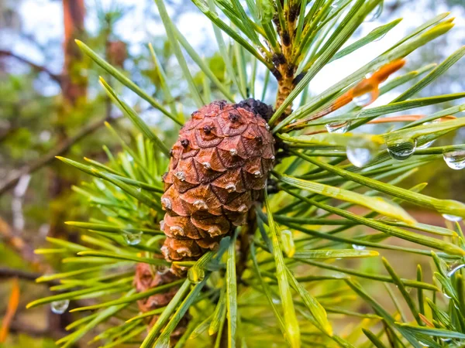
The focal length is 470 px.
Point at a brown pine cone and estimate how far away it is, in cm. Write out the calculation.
Position in the image: (215, 176)
Edges: (173, 271), (250, 99)
Span in pixels = √((250 − 173)² + (271 − 99)²) = 188 px
Physical span ≈ 4.6 cm
Distance from the camera = focal length × physical span / span in pixels = 470 × 4.6 / 188 = 11.5 cm
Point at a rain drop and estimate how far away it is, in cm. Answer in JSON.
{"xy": [360, 151], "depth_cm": 8.8}
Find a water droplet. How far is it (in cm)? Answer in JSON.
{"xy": [402, 149], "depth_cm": 9.9}
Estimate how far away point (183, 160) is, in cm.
11.5
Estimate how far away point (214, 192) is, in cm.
11.3
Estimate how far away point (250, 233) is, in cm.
14.6
